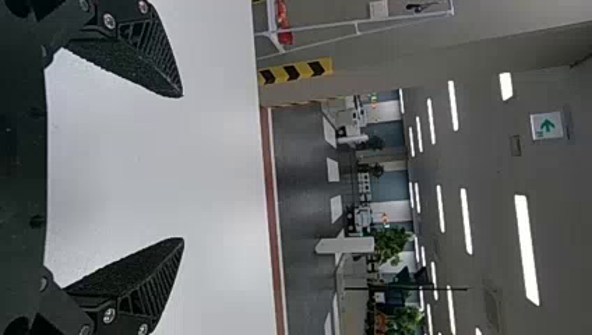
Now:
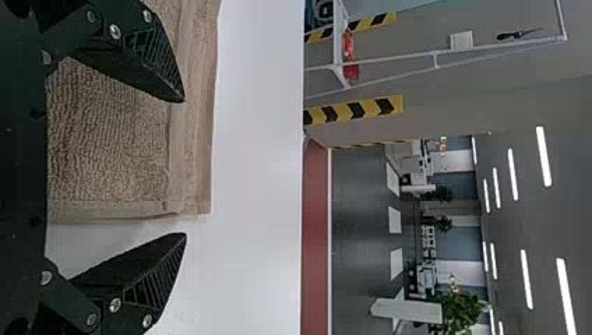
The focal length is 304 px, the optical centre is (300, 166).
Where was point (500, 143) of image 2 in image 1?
[421, 93]
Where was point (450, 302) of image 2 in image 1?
[382, 236]
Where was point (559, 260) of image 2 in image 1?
[462, 190]
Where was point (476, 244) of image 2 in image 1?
[404, 186]
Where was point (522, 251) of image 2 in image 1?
[438, 187]
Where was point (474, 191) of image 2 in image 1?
[401, 139]
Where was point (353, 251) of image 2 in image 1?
[298, 201]
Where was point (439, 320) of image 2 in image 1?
[371, 249]
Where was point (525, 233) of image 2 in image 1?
[440, 172]
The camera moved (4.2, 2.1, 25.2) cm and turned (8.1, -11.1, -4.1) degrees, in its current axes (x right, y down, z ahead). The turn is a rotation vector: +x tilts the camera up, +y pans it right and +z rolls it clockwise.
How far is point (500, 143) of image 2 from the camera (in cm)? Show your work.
In image 1: (421, 93)
Lens distortion: small
Without the rotation = (421, 93) rotated by (-8.1, 11.1, 4.1) degrees = (496, 144)
Shift in x = 496 − 500 = -4 px, too small to triangulate
Depth ≈ 837.4 cm
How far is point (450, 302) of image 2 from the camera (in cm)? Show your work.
In image 1: (382, 236)
Lens distortion: small
Without the rotation = (382, 236) rotated by (-8.1, 11.1, 4.1) degrees = (448, 299)
Shift in y = 299 − 302 = -3 px, too small to triangulate
Depth ≈ 797.4 cm
